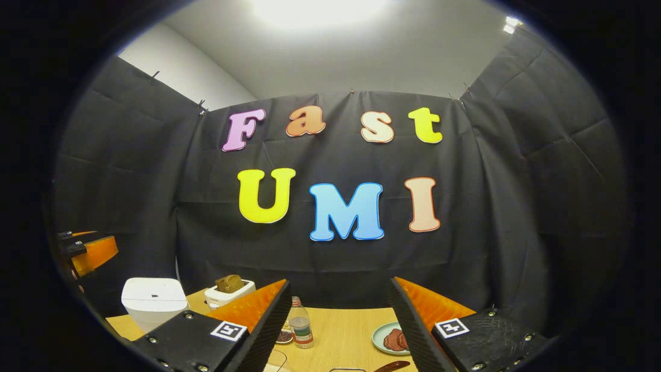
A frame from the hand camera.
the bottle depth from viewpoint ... 38.4 centimetres
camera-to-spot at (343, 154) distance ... 98.7 centimetres
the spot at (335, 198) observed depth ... 91.5 centimetres
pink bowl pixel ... pink bowl not found
